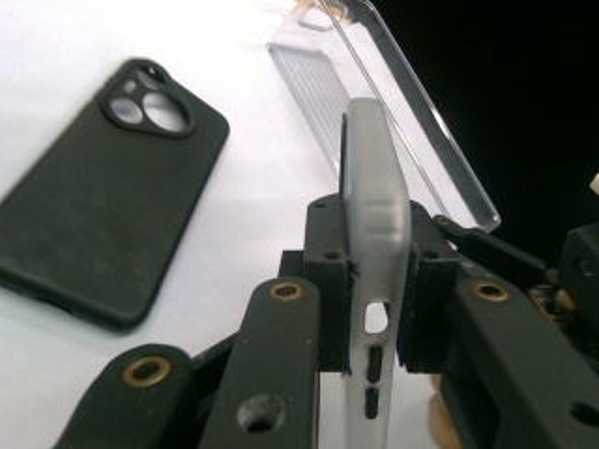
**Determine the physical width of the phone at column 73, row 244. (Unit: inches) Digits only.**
3.0

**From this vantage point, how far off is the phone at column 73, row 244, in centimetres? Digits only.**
18.4

